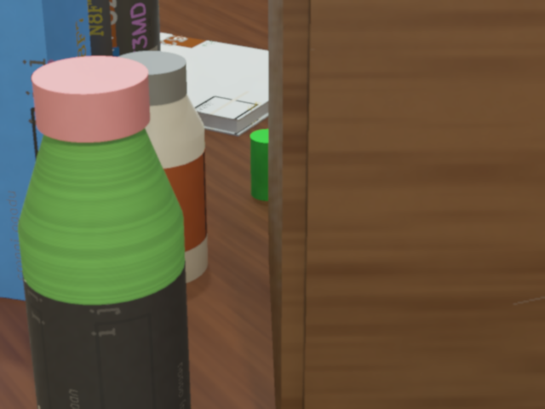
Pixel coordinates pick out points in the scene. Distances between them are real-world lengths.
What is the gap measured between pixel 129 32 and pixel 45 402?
263mm

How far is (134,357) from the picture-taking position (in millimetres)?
301

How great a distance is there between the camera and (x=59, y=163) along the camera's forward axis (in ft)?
0.935

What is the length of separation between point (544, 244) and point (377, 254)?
44 millimetres

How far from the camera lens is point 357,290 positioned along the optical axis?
0.972 ft

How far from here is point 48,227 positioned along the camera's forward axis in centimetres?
28.8

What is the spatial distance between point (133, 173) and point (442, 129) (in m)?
0.080

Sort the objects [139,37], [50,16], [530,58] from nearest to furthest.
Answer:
[530,58] < [50,16] < [139,37]

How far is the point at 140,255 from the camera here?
290 mm

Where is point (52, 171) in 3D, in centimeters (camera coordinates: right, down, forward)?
(-5.7, -0.9, 28.6)

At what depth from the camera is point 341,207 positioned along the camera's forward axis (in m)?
0.285

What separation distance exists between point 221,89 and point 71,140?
0.380m

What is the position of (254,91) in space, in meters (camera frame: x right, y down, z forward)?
(-0.011, -0.067, 0.653)

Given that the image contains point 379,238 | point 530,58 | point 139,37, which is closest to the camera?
point 530,58

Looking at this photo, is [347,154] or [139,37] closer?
[347,154]

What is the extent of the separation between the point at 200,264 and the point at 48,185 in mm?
189

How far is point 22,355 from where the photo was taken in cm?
41.8

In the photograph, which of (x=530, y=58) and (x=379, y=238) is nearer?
(x=530, y=58)

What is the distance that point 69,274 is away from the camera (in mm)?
288

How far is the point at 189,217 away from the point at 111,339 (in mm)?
163

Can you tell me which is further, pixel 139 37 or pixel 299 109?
pixel 139 37

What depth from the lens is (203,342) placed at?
427 millimetres

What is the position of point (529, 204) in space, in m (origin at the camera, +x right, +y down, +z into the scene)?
(0.067, 0.000, 0.286)
